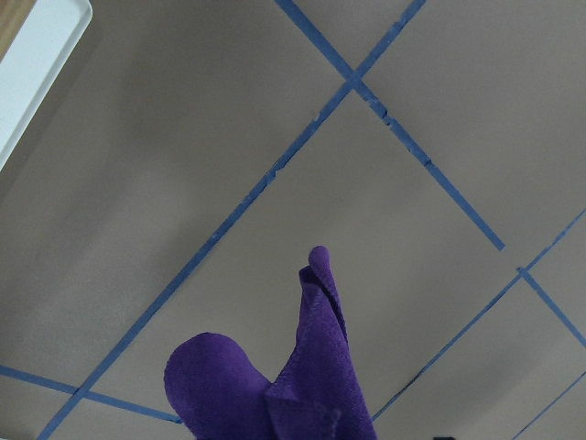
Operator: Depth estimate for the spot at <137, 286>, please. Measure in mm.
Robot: 389 millimeters
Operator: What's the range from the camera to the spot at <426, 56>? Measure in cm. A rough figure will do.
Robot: 38 centimeters
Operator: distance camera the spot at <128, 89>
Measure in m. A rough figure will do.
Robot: 0.31 meters
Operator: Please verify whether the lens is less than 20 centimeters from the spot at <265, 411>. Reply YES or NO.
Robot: YES
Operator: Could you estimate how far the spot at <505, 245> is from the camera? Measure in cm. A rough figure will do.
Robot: 55 centimeters
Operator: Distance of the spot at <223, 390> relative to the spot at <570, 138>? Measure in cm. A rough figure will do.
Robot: 55 centimeters
